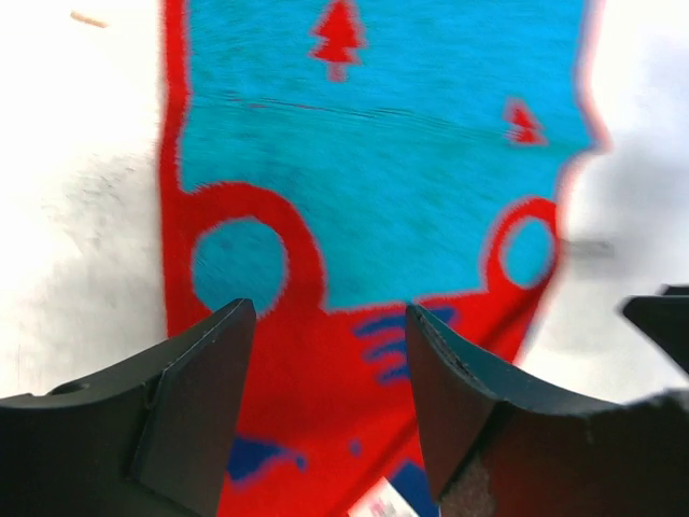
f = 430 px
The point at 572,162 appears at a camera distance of 29 centimetres.
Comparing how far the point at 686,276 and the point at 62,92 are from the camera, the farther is the point at 686,276.
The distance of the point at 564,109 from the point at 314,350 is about 23 centimetres.
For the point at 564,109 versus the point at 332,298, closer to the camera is the point at 332,298.
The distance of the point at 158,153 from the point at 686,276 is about 48 centimetres.
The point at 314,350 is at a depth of 22 centimetres.
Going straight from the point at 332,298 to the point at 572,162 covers 20 centimetres.
